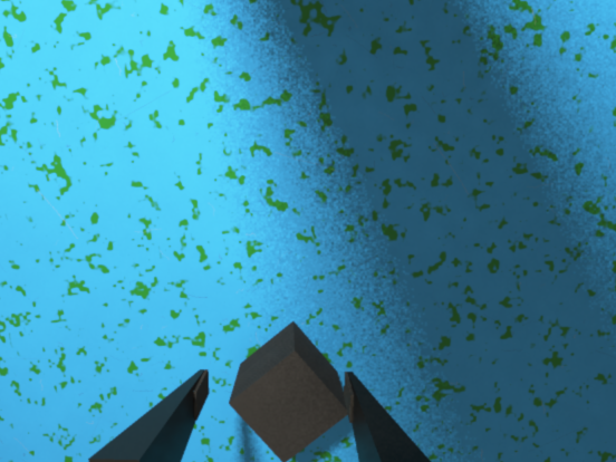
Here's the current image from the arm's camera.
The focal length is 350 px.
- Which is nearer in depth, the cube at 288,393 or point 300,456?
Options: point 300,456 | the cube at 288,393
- the cube at 288,393
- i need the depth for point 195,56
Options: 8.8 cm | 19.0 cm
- 19.0 cm
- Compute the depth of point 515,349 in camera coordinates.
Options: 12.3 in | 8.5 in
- 8.5 in
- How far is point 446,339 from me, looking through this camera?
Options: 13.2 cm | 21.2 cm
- 21.2 cm
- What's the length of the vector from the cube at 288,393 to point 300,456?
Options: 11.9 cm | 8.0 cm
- 8.0 cm
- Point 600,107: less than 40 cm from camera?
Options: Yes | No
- Yes
